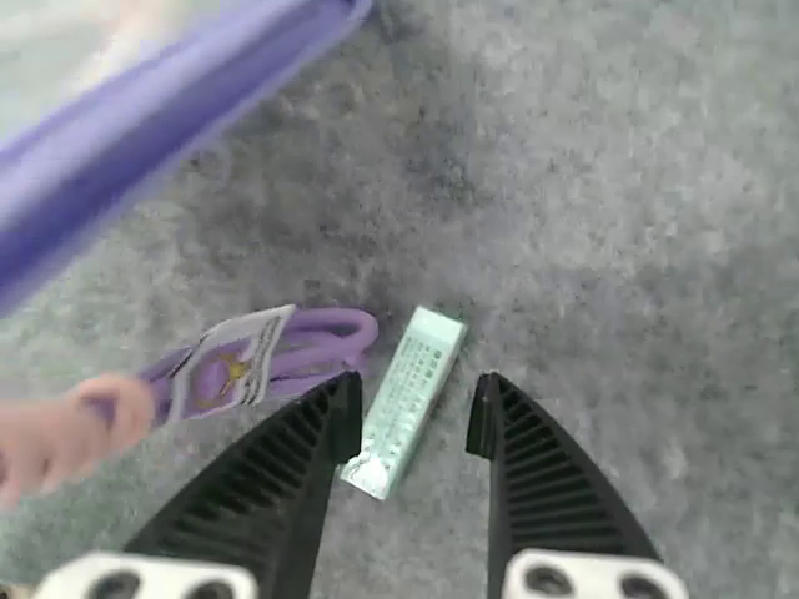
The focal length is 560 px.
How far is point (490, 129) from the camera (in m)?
0.19
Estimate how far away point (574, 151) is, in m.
0.18
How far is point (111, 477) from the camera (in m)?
0.21
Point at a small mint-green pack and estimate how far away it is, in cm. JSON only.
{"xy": [407, 399], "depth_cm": 17.1}
